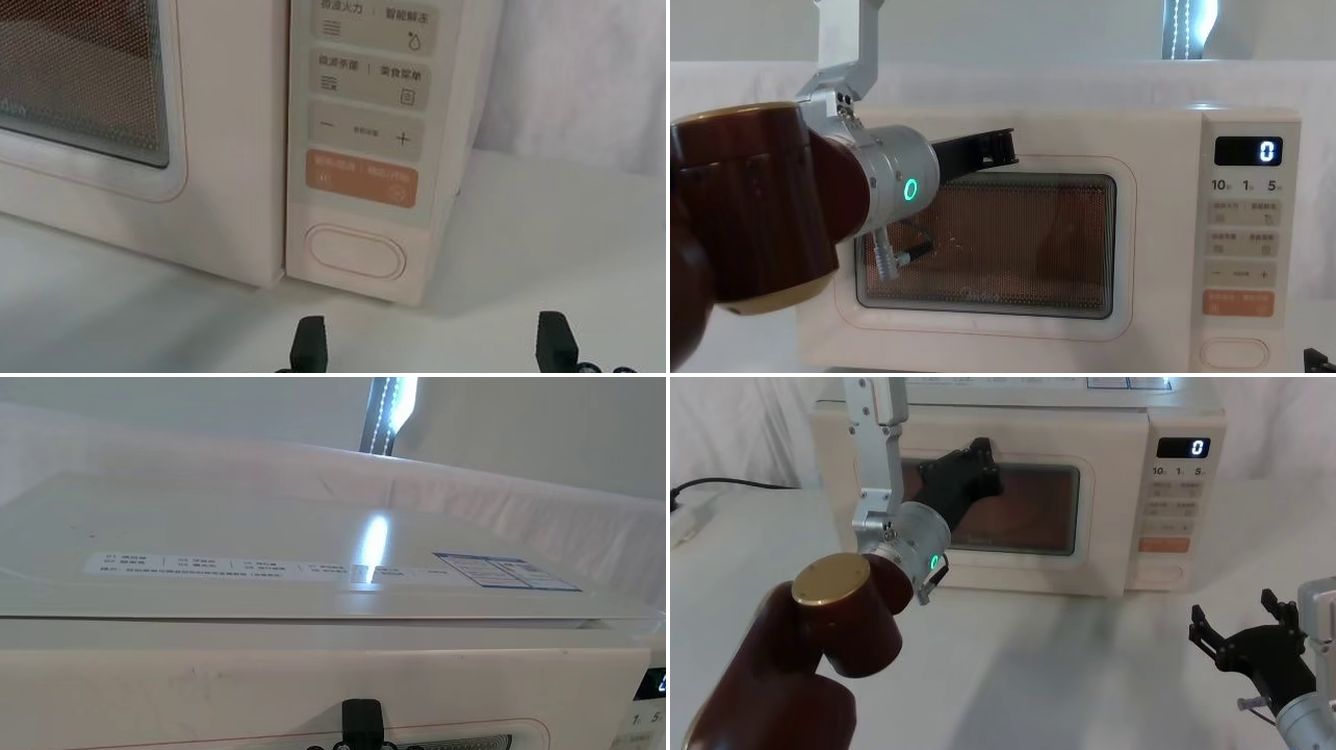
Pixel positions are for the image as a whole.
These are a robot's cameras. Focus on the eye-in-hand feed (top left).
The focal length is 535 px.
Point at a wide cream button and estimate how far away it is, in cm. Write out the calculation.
Location: (357, 253)
Edge pixels: (305, 241), (405, 264)
Apparent size = sqrt((405 - 305)^2 + (264 - 241)^2) = 103 px
Actual size: about 5.7 cm
Depth = focal length * actual size / apparent size = 535 * 5.7 / 103 = 29.6 cm
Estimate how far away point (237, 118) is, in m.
0.276
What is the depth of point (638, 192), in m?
0.503
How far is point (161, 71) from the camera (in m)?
0.277
